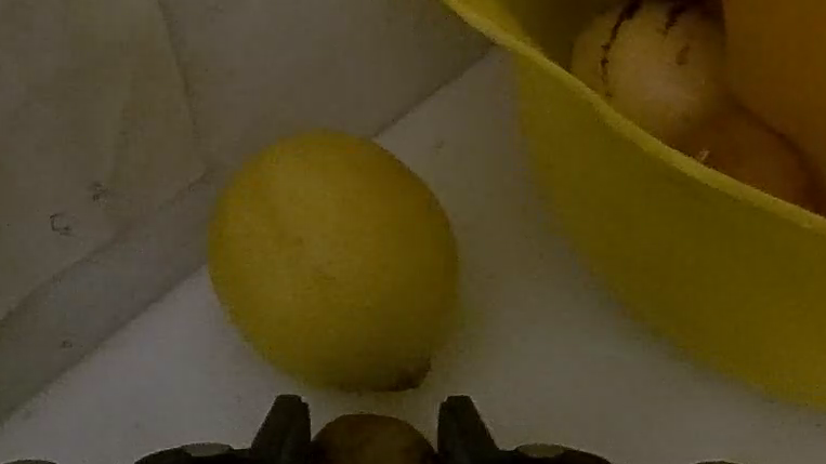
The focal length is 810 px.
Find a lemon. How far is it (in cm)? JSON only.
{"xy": [330, 247], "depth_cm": 16.6}
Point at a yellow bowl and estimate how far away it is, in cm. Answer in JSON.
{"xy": [775, 296], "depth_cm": 12.6}
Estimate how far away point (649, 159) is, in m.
0.112
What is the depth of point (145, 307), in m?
0.212
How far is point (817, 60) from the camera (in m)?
0.131
